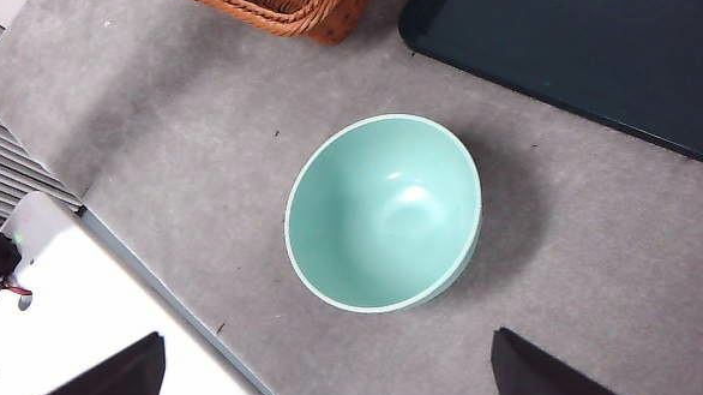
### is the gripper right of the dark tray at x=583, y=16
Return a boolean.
false

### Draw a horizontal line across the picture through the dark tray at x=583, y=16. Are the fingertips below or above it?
below

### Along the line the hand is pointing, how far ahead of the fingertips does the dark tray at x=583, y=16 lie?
26.3 cm

